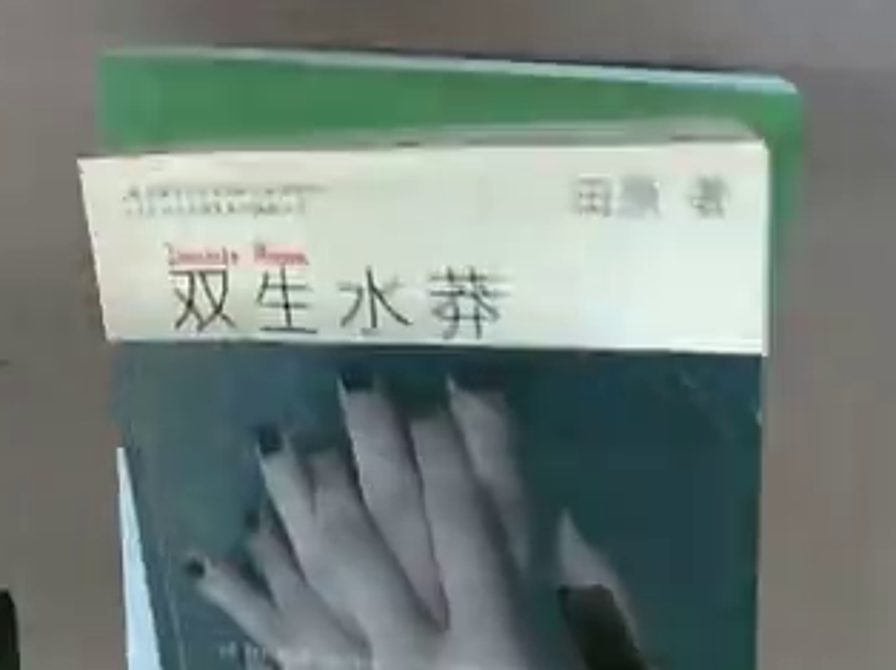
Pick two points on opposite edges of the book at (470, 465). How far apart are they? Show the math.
True span ≈ 16.4 cm
Opposite edges: (123, 446), (758, 482)
Span in the image = √((758 - 123)² + (482 - 446)²) = 636 px
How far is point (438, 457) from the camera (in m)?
0.28
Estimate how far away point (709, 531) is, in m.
0.27
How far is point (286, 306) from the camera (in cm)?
27.9
